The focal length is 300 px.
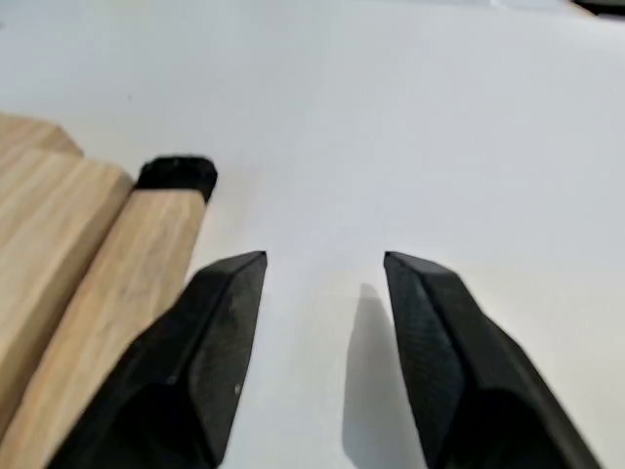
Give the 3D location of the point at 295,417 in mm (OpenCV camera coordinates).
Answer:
(-6, 46, 81)

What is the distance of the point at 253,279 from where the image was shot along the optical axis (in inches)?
3.38

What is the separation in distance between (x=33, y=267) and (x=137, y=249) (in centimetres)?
2.7

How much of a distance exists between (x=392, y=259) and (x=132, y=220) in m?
0.094

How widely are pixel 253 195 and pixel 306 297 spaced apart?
0.053m

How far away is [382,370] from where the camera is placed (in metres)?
0.090

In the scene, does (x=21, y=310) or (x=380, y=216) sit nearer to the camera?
(x=21, y=310)

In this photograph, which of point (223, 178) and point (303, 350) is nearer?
point (303, 350)

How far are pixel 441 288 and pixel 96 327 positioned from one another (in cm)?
9.5

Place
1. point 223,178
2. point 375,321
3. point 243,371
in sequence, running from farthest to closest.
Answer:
point 223,178
point 375,321
point 243,371

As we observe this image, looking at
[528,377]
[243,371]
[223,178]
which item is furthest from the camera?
[223,178]

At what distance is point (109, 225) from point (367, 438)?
105 millimetres

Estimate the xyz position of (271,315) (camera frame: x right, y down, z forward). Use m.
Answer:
(-0.015, 0.022, 0.099)

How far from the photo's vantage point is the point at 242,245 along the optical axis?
0.114 meters

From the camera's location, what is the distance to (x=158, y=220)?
0.111 m

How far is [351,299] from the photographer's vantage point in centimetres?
10.3

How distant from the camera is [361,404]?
84 mm

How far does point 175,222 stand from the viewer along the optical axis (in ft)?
0.365

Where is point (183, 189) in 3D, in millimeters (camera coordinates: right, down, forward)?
(-56, -26, 125)

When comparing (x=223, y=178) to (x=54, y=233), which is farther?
(x=223, y=178)

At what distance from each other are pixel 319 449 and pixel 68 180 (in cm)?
11.6

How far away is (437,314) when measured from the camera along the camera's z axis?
0.061m

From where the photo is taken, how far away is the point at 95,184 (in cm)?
10.1
